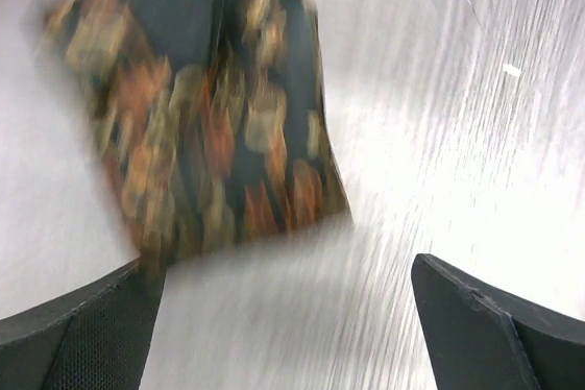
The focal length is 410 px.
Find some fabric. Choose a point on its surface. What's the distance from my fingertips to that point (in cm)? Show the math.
Where the fingertips would meet: pixel (293, 260), depth ≈ 14.9 cm
Fabric: pixel (216, 155), depth ≈ 11.1 cm
Forward = object depth − fingertip depth = 11.1 − 14.9 = -3.8 cm
Right of the fingertips ≈ -2.0 cm
Down from the fingertips ≈ -3.3 cm
Straight-line distance = √(forward² + right² + down²) = √((-3.8)² + (-2.0)² + (-3.3)²) = 5.4 cm
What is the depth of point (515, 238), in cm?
19.9
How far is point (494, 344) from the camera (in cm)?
9.1
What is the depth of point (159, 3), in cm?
9.7
